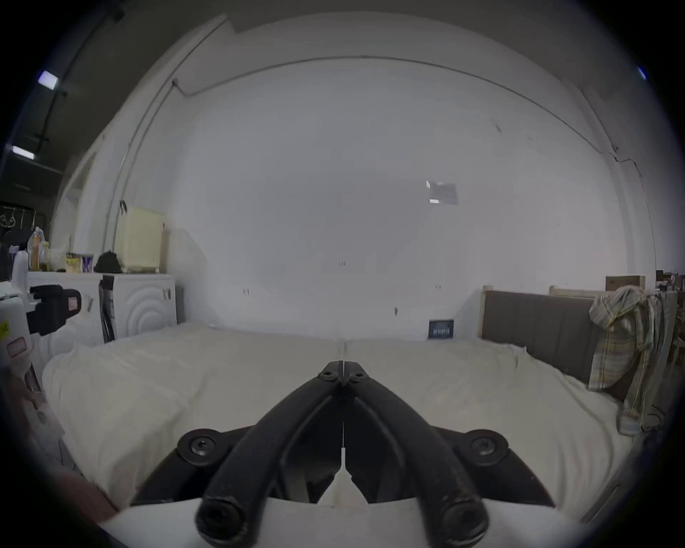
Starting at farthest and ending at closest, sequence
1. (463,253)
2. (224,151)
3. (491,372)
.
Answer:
1. (224,151)
2. (463,253)
3. (491,372)

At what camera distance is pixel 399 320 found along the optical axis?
3.933ft

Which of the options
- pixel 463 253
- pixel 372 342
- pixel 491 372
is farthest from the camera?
pixel 463 253

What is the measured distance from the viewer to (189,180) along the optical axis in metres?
1.36

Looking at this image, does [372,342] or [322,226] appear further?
[322,226]

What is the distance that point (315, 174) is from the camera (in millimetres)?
1272

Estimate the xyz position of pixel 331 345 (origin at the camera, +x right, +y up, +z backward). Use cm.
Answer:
(-5.4, -37.0, -101.2)

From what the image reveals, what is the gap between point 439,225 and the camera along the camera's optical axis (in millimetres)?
1203

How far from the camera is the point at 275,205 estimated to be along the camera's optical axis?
1284 mm

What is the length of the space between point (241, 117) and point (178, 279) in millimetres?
1547

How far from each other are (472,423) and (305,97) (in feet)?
7.40

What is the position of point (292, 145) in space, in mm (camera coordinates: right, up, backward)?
(-375, 967, -1296)

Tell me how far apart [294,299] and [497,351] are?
3.874 ft

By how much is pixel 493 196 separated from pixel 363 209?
102.0 centimetres

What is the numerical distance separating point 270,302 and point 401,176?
1.21 metres

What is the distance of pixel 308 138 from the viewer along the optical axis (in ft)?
4.23

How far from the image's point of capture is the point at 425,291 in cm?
119.6

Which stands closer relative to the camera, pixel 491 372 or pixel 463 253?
pixel 491 372

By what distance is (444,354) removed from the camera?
840 mm

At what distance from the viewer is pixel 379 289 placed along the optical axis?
47.85 inches

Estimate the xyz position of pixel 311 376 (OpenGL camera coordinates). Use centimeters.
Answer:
(-10.7, -36.1, -65.2)

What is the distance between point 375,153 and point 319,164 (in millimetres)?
405

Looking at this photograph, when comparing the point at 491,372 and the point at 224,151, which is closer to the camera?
the point at 491,372
